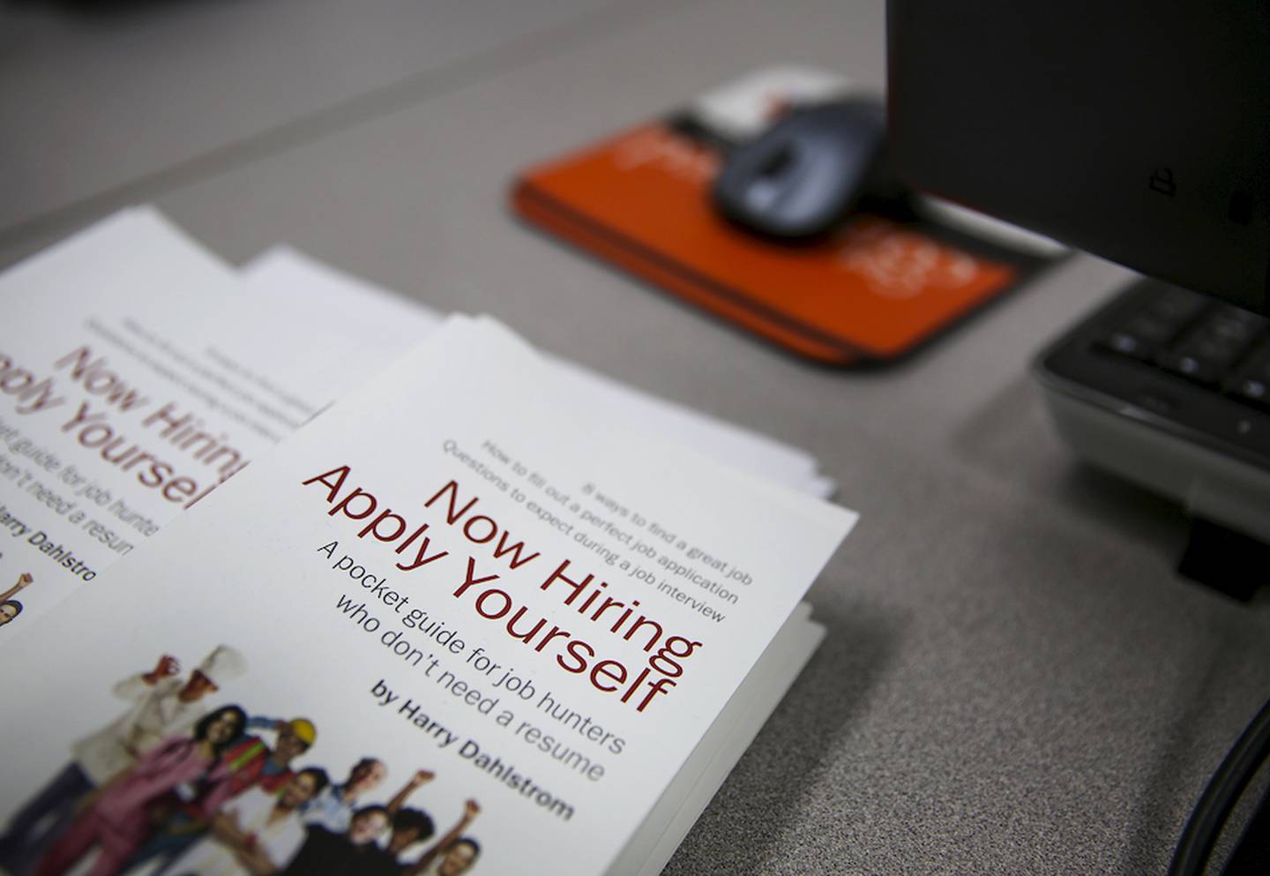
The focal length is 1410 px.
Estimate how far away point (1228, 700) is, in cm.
47.0
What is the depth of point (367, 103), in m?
0.75
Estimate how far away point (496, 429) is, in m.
0.47
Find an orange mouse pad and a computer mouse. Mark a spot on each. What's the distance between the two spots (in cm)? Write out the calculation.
Orange mouse pad: pixel (752, 272), depth ≈ 63.1 cm
Computer mouse: pixel (807, 170), depth ≈ 65.7 cm
Difference across the image ≈ 5.7 cm
Depth difference = 65.7 - 63.1 = 2.6 cm
Total distance = √(difference across the image² + depth difference²) = √(5.7² + 2.6²) = 6.3 cm
